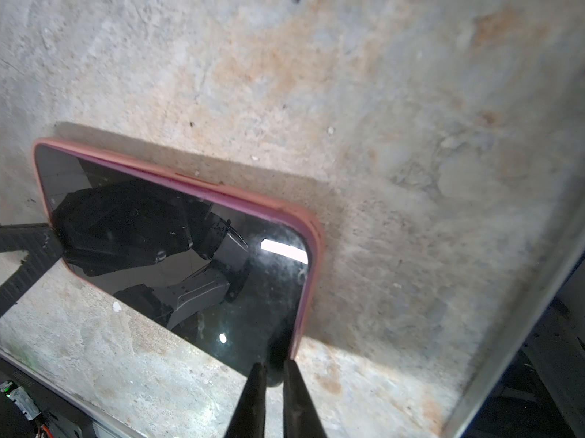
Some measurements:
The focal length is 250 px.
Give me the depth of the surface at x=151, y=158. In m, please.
0.106
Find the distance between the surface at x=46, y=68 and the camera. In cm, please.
10.9
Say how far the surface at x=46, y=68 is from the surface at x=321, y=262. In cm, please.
15.1
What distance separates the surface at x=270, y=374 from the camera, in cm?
10.3
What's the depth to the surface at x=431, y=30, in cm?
6.8
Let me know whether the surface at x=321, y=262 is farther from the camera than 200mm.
no
